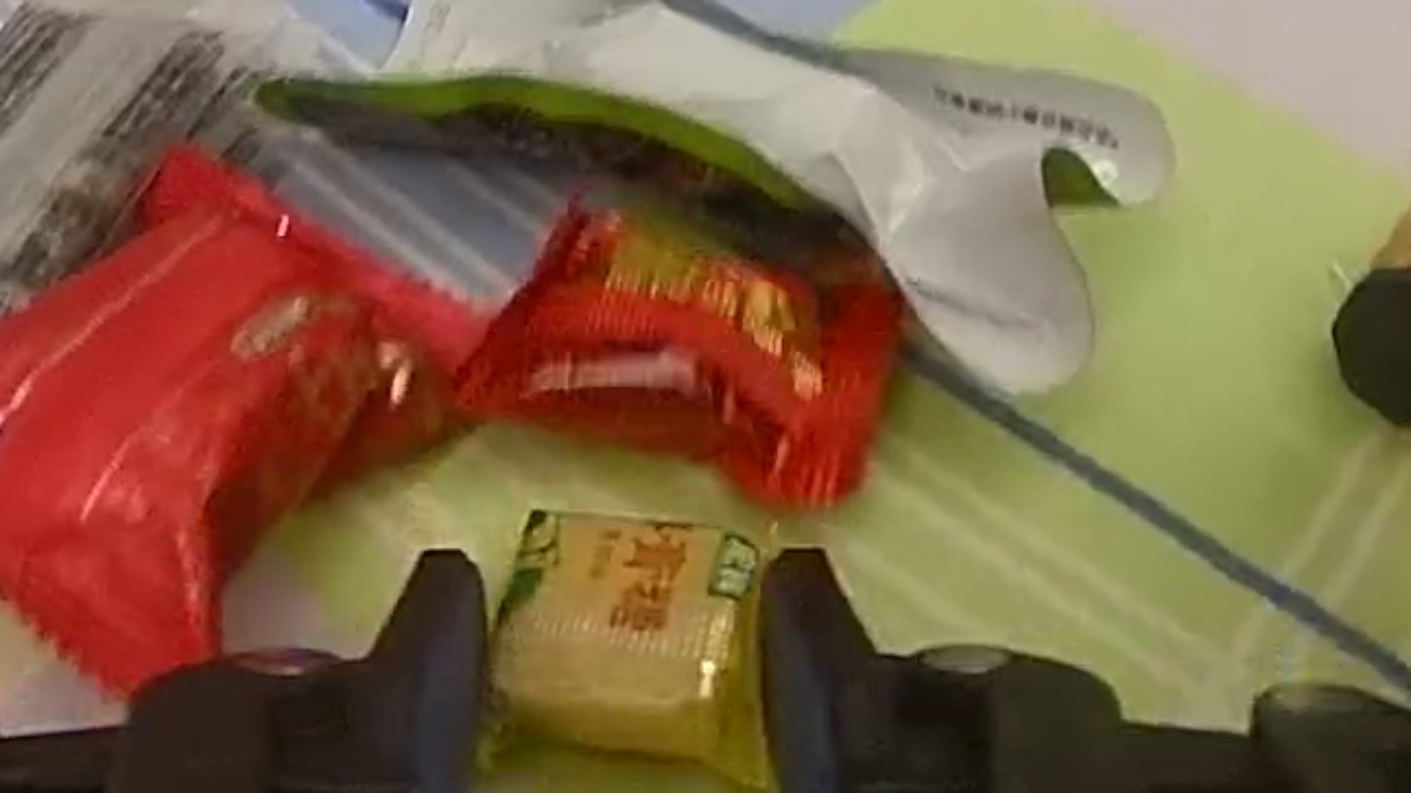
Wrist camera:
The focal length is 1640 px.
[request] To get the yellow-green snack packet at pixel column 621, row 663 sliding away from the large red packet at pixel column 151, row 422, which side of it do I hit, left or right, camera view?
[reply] left
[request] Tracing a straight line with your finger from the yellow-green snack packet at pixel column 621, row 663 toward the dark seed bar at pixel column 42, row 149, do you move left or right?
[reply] left
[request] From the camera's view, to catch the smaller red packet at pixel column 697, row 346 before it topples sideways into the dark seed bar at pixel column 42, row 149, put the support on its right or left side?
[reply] left
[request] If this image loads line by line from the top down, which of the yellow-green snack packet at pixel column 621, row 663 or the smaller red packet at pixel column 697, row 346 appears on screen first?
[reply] the smaller red packet
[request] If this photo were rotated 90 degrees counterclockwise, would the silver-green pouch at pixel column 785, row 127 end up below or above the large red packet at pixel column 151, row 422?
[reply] above
